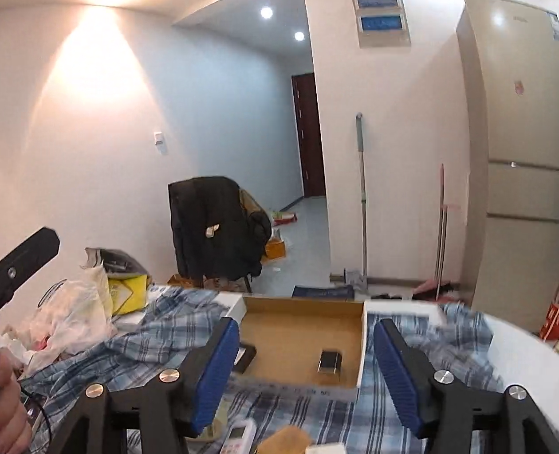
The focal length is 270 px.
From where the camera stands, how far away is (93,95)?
1390 millimetres

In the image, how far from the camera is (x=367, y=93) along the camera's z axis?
1.467 meters

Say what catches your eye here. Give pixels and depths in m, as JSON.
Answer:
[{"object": "yellow box", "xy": [127, 295], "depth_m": 0.595}, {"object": "mop", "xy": [363, 196], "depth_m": 1.658}, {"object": "orange soap-like block", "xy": [283, 447], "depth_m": 0.230}, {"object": "open cardboard box", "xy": [301, 333], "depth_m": 0.445}, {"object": "small dark metallic block", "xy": [329, 362], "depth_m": 0.342}, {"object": "black jacket", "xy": [216, 231], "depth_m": 1.610}]

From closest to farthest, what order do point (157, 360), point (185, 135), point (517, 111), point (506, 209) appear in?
1. point (157, 360)
2. point (517, 111)
3. point (506, 209)
4. point (185, 135)

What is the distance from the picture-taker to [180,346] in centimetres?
44.4

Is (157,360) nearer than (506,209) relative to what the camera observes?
Yes

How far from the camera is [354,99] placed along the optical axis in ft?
4.970

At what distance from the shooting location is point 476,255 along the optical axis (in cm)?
112.8

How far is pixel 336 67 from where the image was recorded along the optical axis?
4.899ft

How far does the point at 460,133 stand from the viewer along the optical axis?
127.7 cm

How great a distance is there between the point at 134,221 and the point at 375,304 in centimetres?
186.1

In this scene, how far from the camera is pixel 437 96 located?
1275 mm

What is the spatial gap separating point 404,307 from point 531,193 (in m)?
0.985

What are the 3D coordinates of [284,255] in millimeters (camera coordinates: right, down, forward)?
(43, 267, 2548)

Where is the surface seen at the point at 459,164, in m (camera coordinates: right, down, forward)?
(1.049, -0.400, 1.333)

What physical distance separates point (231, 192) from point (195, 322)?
1201 millimetres

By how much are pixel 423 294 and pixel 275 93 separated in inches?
134.59

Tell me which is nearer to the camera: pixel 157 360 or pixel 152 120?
pixel 157 360
